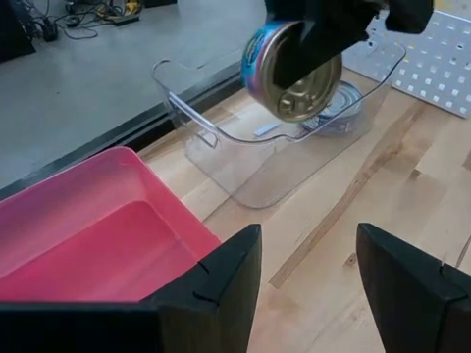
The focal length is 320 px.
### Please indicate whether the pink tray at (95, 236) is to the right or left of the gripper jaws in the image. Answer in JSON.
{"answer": "left"}

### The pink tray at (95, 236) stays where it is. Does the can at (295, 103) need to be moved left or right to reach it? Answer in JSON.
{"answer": "left"}

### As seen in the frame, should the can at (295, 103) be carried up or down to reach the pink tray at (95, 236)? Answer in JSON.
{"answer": "down"}

